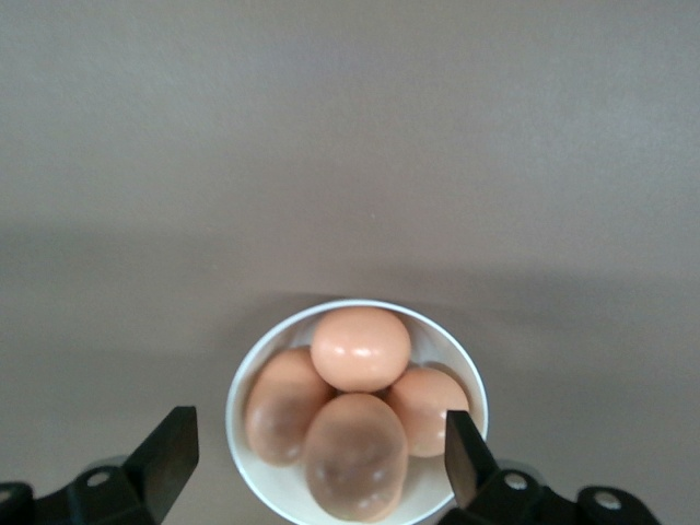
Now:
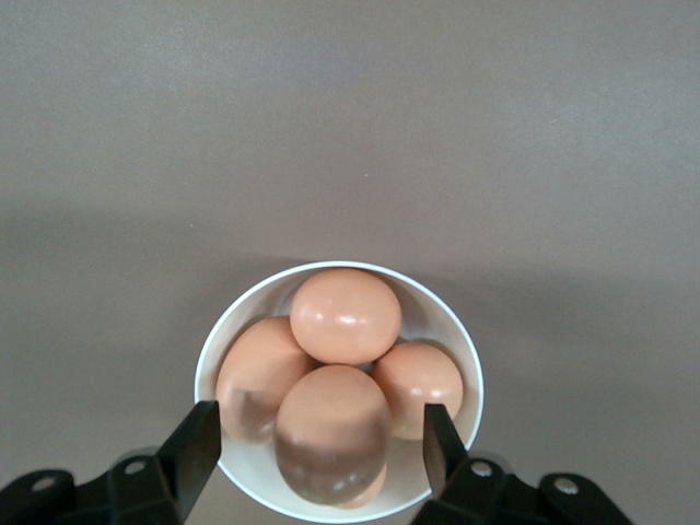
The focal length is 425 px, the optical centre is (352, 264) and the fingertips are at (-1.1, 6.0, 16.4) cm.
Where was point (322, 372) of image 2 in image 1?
[342, 400]
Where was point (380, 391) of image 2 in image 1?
[394, 415]
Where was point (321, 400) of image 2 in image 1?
[343, 427]
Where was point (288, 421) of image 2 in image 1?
[314, 446]
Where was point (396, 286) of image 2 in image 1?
[406, 319]
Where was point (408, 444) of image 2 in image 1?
[422, 461]
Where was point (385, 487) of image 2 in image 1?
[402, 501]
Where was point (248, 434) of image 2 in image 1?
[277, 458]
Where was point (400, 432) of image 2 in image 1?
[414, 451]
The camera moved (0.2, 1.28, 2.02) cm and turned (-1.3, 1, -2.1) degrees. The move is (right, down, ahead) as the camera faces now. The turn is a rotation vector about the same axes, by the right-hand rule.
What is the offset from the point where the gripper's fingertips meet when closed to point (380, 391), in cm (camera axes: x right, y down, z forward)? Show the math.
Same point in image 1: (394, 415)
Lens distortion: small, but there's too little parallax to triangulate reliably
Estimated depth ≈ 16.2 cm
Right of the camera = (x - centre x) * depth / focal length = (380 - 352) * 16.2 / 425 = 1.1 cm
Down from the camera = (y - centre y) * depth / focal length = (391 - 264) * 16.2 / 425 = 4.8 cm
Offset = (right, down, depth) - fingertips = (1.1, 4.8, 16.2) - (-1.1, 6.0, 16.4) = (2.2, -1.2, -0.2) cm
Between the fingers? maybe
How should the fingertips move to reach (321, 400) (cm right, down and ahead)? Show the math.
Same point in image 1: (343, 427)
Lens distortion: small
With the camera's turn undone = (343, 427) rotated by (1.3, -1, 2.1) degrees = (330, 416)
Shift in y = 416 - 400 = 16 px
Pixels from centre = 416 - 264 = 152 px
Depth = (focal length * move down - pixels from centre * move ahead) / shift = (425 * 1.28 - 152 * 2.02) / 16 = (544 - 307.04) / 16 = 236.96 / 16 = 14.8 cm
Right of the camera = (x - centre x) * depth / focal length = (321 - 352) * 14.8 / 425 = -1.1 cm
Down from the camera = (y - centre y) * depth / focal length = (400 - 264) * 14.8 / 425 = 4.7 cm
Offset = (right, down, depth) - fingertips = (-1.1, 4.7, 14.8) - (-1.1, 6.0, 16.4) = (0.0, -1.3, -1.6) cm
Between the fingers? maybe
